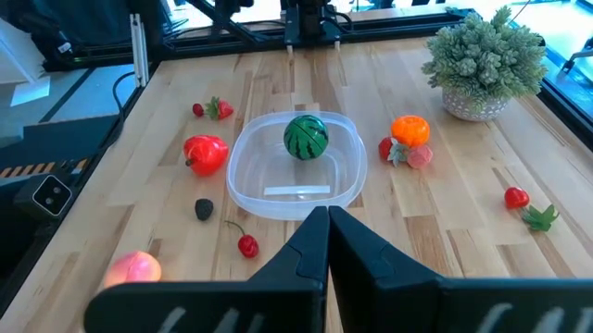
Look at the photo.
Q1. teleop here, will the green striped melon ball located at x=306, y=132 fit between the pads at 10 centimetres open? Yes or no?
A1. yes

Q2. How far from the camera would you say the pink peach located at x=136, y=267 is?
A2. 31 centimetres

